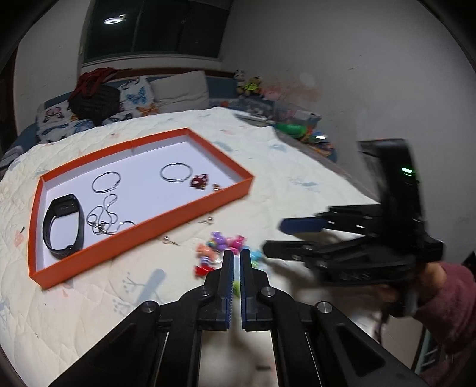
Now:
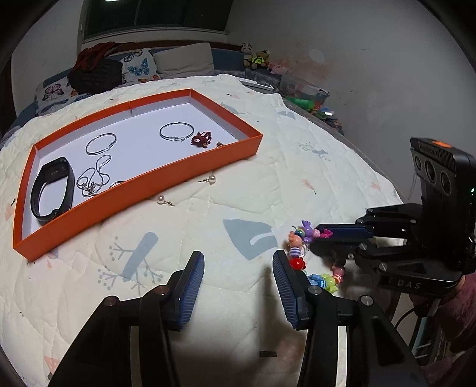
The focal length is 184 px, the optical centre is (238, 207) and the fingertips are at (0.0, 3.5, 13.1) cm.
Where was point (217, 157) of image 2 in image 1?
[215, 199]
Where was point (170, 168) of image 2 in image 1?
[173, 213]
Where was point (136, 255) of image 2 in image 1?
[147, 288]
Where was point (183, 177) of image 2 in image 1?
[185, 219]
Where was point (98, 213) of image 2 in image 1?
[110, 251]
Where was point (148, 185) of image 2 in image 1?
[154, 228]
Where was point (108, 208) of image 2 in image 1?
[119, 247]
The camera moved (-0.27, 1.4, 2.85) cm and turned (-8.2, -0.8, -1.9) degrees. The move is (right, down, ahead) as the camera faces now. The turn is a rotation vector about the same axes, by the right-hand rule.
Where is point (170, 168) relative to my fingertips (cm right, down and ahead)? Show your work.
In image 1: (173, 213)
Lens distortion: too large to triangulate
Depth ≈ 17.0 cm
Right of the camera ≈ -6.7 cm
Down from the camera ≈ -3.9 cm
From the fingertips = (right, down, depth) - fingertips = (-6.7, -3.9, 17.0) - (0.0, 3.5, 13.1) = (-6.7, -7.4, 3.9) cm
Between the fingers? no
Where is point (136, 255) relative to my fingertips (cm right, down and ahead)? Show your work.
In image 1: (147, 288)
Lens distortion: too large to triangulate
Depth ≈ 13.9 cm
Right of the camera ≈ -8.9 cm
Down from the camera ≈ 4.1 cm
From the fingertips = (right, down, depth) - fingertips = (-8.9, 4.1, 13.9) - (0.0, 3.5, 13.1) = (-8.9, 0.6, 0.8) cm
Between the fingers? no
